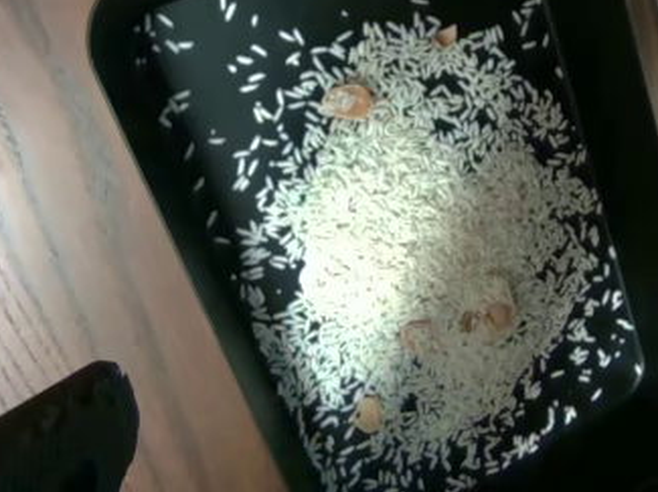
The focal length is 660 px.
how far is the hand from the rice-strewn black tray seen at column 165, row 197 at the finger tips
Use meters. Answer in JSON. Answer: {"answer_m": 0.171}
